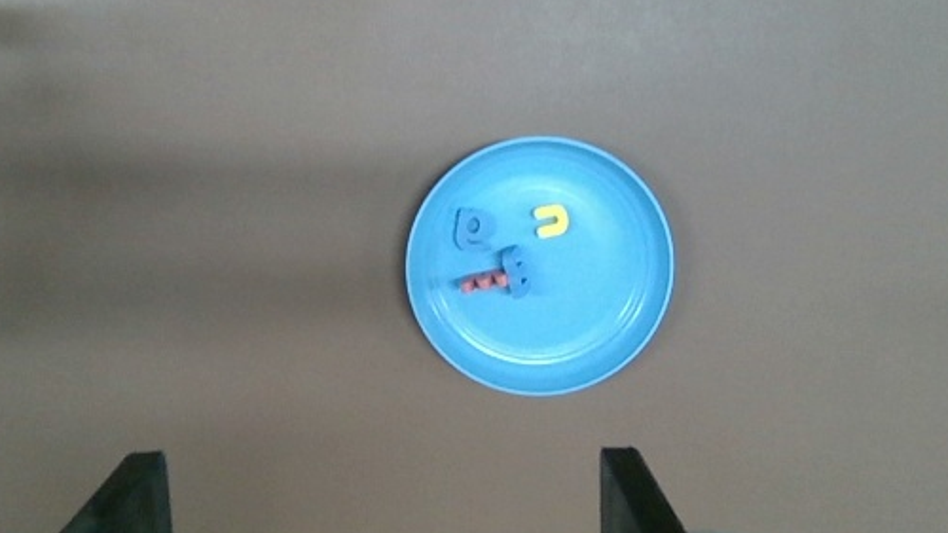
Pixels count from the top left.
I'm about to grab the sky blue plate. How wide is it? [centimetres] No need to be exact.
20 centimetres.
